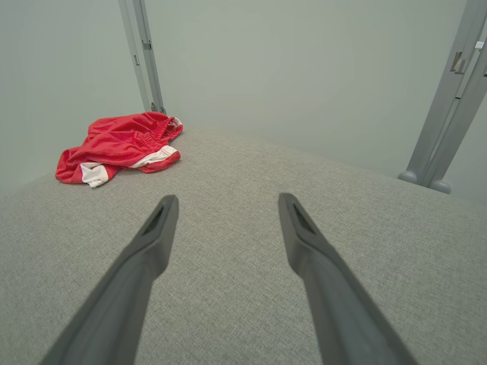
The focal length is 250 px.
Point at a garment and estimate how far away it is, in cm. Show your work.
Location: (125, 143)
Edge pixels: (58, 163), (180, 131)
Apparent size = √((180 − 58)² + (163 − 131)²) = 126 px
Actual size ≈ 23.0 cm
Distance = focal length × actual size / apparent size = 250 × 23.0 / 126 = 45.6 cm
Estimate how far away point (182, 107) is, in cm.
105.3
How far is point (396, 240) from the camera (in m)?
0.25
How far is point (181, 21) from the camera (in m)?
0.85
